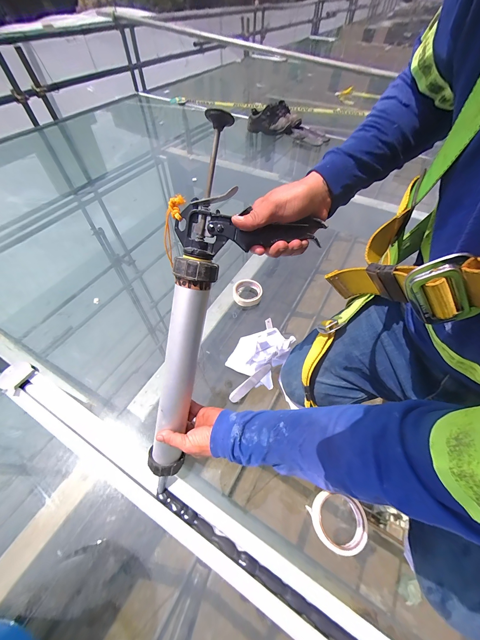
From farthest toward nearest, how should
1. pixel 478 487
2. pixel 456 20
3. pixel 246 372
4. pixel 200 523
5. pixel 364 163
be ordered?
pixel 246 372 > pixel 200 523 > pixel 364 163 > pixel 456 20 > pixel 478 487

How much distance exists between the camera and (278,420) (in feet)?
1.06

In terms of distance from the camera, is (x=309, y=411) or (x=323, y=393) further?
(x=323, y=393)

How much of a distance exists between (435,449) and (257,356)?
0.47 meters

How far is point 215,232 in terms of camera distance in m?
0.33

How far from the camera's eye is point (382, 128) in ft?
1.01

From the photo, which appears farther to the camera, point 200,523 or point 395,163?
point 200,523

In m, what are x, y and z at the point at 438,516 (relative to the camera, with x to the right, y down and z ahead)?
(0.152, 0.150, 0.183)

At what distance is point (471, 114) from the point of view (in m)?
0.20

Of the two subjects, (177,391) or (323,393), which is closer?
(177,391)

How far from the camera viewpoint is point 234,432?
0.35 meters

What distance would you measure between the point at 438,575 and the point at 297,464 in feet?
1.03

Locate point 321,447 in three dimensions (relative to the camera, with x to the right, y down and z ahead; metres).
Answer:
(0.090, 0.141, 0.264)

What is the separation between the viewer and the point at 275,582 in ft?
1.35

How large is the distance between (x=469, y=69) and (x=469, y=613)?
2.040 ft

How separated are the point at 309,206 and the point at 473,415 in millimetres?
263

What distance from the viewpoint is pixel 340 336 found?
1.523 ft

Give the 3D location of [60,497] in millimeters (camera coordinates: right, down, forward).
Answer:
(-645, 638, 860)

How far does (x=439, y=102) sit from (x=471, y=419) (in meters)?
0.36

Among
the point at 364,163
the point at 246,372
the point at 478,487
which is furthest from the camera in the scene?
the point at 246,372

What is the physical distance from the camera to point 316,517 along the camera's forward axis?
44.4 cm

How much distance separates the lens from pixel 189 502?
96.5 centimetres

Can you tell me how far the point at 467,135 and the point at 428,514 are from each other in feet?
1.00
